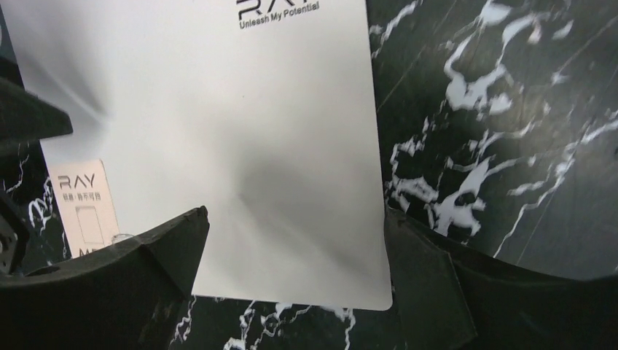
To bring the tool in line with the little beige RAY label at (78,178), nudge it left.
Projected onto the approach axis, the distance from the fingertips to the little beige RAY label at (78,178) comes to 2.3 in.
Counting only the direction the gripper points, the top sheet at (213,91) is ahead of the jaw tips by 2.4 in.
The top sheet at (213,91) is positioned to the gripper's left.
